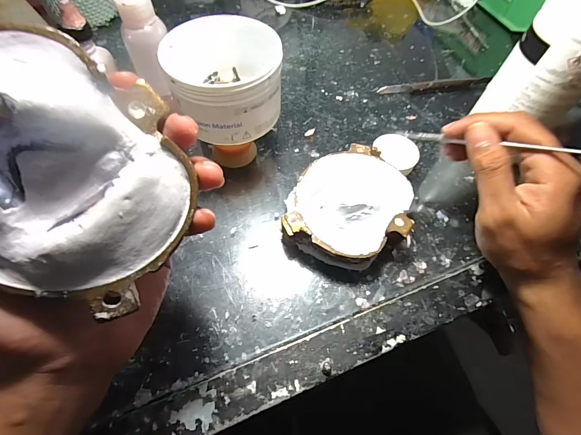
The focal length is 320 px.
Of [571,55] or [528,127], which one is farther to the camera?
[571,55]

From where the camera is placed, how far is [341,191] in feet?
0.92

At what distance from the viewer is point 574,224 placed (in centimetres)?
20.8

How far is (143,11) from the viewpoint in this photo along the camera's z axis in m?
0.25

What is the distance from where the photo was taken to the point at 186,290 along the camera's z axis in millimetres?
251

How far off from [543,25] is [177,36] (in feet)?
0.92

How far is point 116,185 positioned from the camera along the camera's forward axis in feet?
0.43

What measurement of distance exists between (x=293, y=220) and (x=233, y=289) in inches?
2.91

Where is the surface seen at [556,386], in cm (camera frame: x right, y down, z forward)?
(19.9, 12.7, 24.0)

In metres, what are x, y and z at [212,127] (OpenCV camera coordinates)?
(-0.062, -0.071, 0.249)

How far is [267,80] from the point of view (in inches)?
9.10

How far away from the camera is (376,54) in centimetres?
42.1

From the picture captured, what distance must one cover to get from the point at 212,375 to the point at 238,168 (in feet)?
0.61

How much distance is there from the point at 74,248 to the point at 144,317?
70 mm

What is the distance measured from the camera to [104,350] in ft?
0.50

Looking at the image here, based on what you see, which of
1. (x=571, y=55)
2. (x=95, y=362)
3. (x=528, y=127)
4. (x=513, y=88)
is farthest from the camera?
(x=513, y=88)

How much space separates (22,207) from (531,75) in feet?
1.12

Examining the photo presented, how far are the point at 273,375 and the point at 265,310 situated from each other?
1.80 inches

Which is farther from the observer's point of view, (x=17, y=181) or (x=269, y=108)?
(x=269, y=108)

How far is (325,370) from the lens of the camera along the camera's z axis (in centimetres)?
22.7

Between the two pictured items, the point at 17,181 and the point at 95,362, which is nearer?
the point at 17,181

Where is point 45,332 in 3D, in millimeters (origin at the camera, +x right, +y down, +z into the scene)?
(-103, 48, 132)

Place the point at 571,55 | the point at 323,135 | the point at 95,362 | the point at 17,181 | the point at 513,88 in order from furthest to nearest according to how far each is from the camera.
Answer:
the point at 323,135, the point at 513,88, the point at 571,55, the point at 95,362, the point at 17,181
